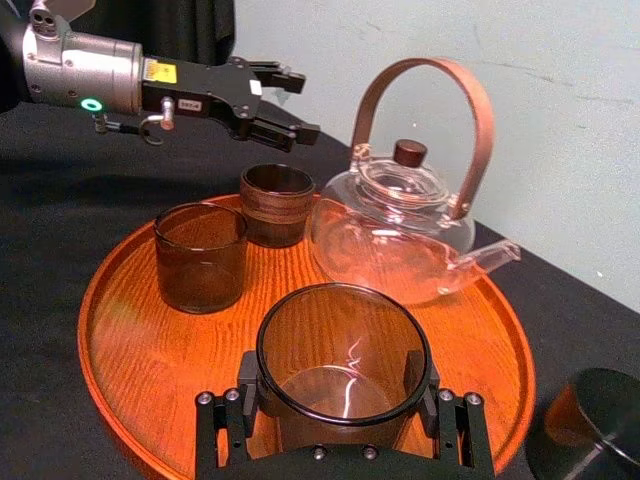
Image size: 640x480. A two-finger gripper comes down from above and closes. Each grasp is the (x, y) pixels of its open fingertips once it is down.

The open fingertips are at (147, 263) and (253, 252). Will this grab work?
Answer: Yes

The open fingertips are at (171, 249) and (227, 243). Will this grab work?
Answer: No

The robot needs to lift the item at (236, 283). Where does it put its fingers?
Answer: [[141, 260], [259, 255]]

